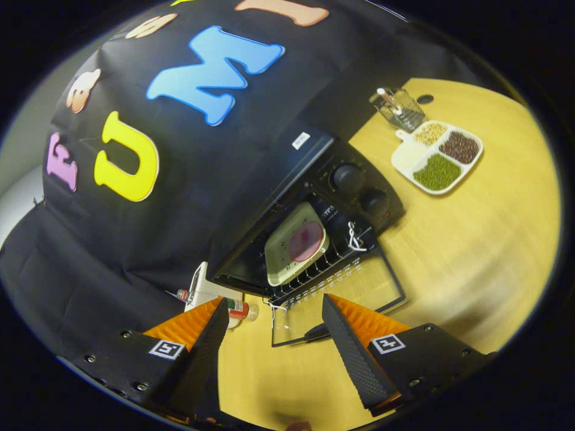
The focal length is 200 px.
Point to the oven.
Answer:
(300, 197)

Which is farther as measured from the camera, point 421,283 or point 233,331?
point 233,331

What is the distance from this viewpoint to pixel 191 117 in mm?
405

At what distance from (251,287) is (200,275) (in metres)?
0.23

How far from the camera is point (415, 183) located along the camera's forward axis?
10.44 inches

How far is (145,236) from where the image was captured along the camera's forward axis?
64.3 cm

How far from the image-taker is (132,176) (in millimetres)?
468

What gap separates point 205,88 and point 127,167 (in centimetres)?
37.9

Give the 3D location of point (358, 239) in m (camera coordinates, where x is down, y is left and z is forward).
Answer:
(0.039, -0.102, 0.261)

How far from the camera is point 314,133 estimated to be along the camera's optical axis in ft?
0.76

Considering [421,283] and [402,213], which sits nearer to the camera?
[421,283]

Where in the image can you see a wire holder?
(399, 108)

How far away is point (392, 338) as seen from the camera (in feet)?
0.21

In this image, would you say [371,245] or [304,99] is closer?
[371,245]

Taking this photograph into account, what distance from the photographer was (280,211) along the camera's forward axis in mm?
235

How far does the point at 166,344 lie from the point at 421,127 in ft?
1.62

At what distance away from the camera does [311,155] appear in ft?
0.67

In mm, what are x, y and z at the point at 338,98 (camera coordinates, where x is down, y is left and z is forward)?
(-360, -146, 419)

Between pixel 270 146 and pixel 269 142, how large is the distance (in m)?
0.01
